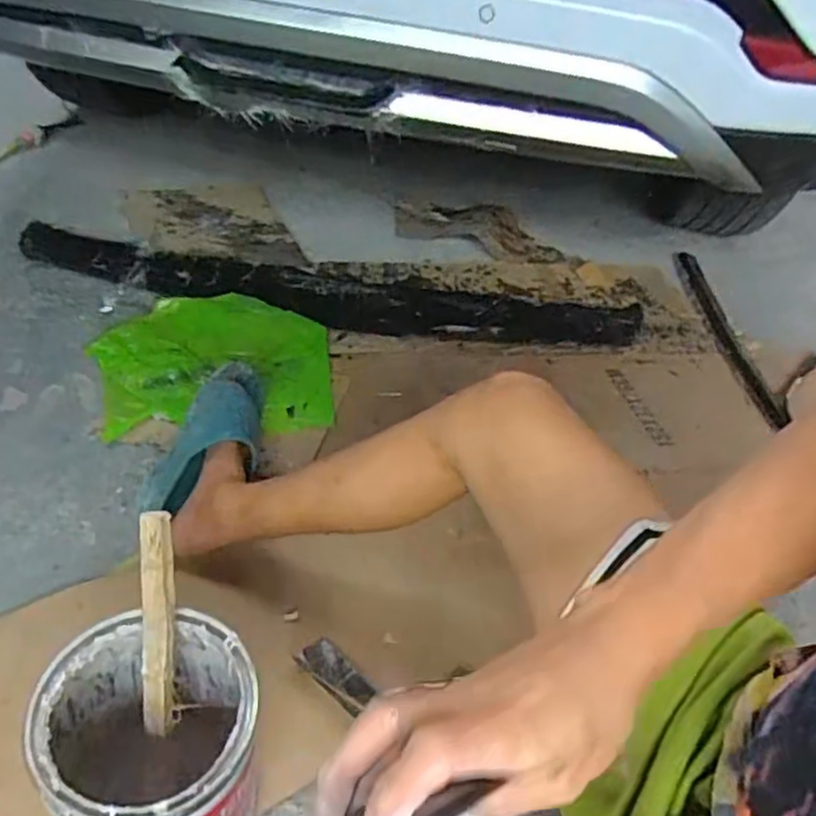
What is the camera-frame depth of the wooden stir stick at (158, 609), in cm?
54.6
